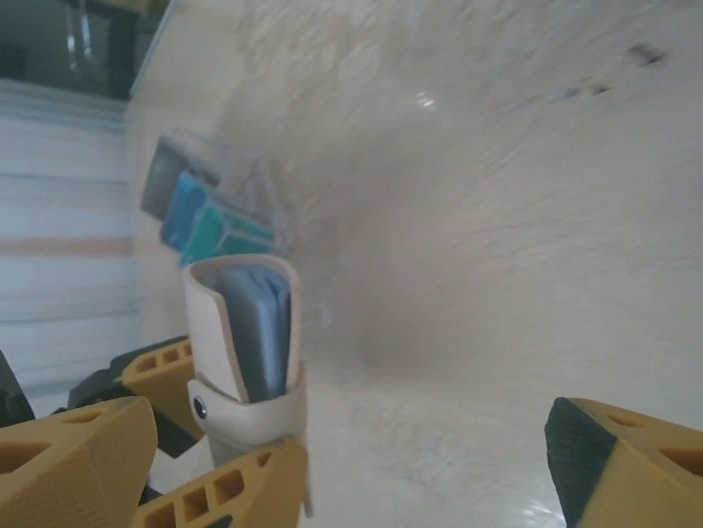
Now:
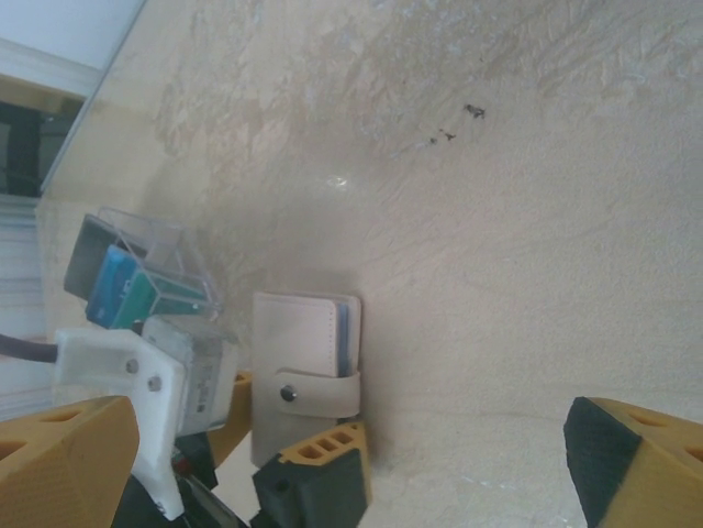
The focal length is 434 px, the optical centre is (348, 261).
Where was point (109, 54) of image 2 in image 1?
out of view
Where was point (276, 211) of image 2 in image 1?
[357, 154]
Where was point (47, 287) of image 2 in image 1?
[133, 193]
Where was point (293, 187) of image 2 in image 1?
[380, 129]
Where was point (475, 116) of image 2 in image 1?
[646, 62]
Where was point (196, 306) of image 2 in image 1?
[263, 246]
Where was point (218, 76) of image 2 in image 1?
out of view
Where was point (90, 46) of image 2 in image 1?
out of view
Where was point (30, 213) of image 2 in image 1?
[120, 117]
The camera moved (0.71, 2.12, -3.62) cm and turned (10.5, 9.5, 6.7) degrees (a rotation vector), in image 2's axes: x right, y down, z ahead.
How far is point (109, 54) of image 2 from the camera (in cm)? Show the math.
Same point in image 1: out of view, so can't triangulate
Depth ≈ 62.8 cm
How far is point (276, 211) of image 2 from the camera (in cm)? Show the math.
Same point in image 1: (357, 154)
Lens distortion: small
Without the rotation = (357, 154) rotated by (-10.5, -9.5, -6.7) degrees = (277, 239)
Disparity in y = 239 − 211 = 28 px
Pixels from centre = 239 − 261 = -22 px
Depth = (focal length × move down − pixels from centre × move ahead) / disparity = (434 × 2.12 − (-22) × (-3.62)) / 28 = (920.08 − 79.64) / 28 = 840.44 / 28 = 30.0 cm
